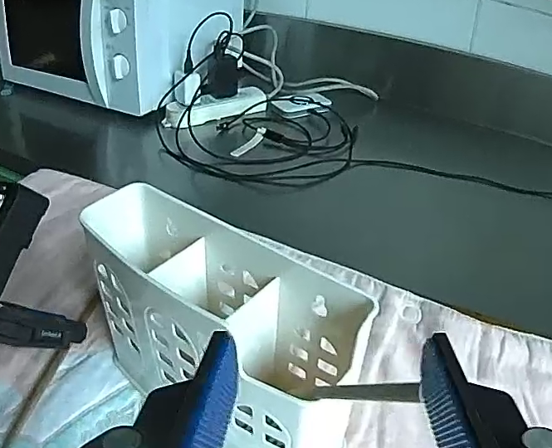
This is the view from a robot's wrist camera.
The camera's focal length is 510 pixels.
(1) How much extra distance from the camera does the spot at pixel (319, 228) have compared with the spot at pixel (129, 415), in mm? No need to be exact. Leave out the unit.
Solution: 229
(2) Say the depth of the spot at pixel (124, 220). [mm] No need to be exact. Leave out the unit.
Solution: 354
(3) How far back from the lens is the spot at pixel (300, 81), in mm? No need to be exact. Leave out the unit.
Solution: 997
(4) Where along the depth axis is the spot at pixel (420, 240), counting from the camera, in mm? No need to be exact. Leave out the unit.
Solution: 577
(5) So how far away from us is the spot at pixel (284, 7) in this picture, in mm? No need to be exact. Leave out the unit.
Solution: 965
